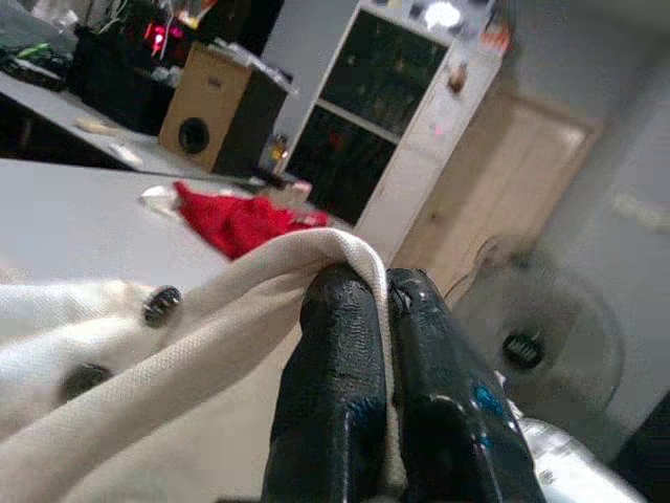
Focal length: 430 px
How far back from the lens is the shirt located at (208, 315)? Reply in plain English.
About 10.6 cm from the camera.

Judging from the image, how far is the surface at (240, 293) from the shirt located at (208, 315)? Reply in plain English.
Approximately 0.9 cm.

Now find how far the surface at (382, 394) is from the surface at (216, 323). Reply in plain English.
Roughly 5.5 cm.

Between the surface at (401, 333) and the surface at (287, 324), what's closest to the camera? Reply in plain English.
The surface at (401, 333) is nearer the lens.

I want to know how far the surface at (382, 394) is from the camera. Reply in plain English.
It's about 6.1 cm away.

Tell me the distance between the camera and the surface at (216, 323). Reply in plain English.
Somewhere near 10.3 cm.

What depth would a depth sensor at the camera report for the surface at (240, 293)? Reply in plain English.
The depth is 10.8 cm.

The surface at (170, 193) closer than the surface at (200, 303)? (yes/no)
No

